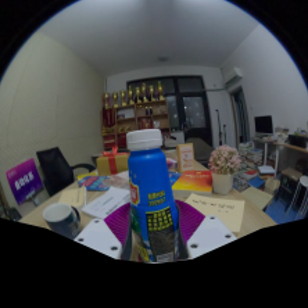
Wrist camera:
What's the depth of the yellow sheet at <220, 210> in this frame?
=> 0.262 m
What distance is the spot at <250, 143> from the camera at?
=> 1.741 m
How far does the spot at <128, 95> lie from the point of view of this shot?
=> 2.968 m
